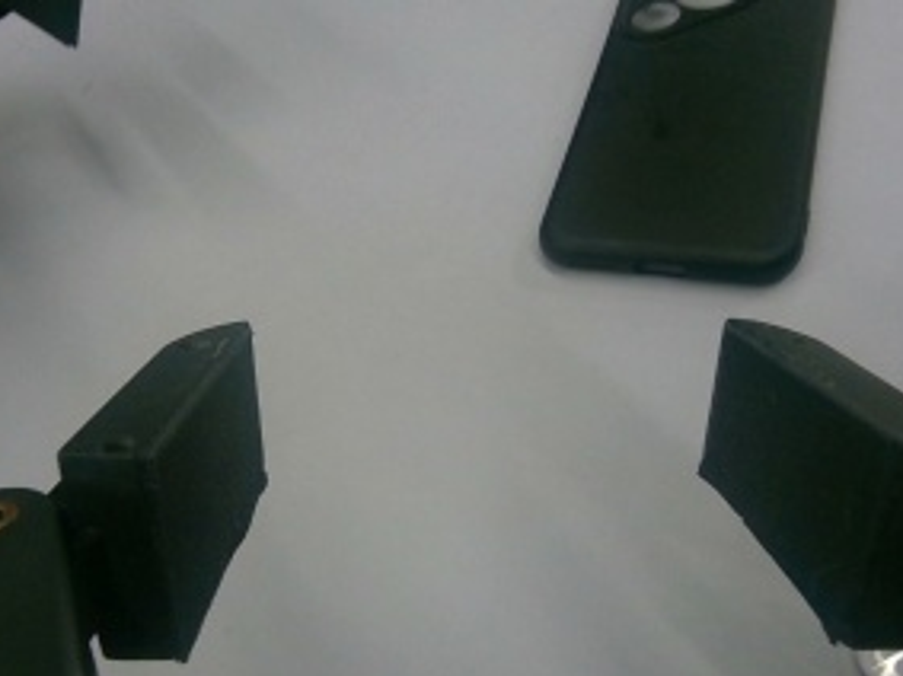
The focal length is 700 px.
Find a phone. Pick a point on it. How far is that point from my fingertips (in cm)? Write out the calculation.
Where the fingertips would meet: at (490, 422), depth ~ 11.2 cm
Phone: at (690, 145), depth ~ 22.3 cm
Forward = object depth - fingertip depth = 22.3 - 11.2 = 11.1 cm
Right of the fingertips ~ 7.3 cm
Down from the fingertips ~ -8.3 cm
Straight-line distance = sqrt(forward**2 + right**2 + down**2) = sqrt(11.1**2 + 7.3**2 + (-8.3)**2) = 15.7 cm
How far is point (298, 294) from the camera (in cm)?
25.2
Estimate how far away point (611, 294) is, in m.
0.21
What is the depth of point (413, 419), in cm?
21.0
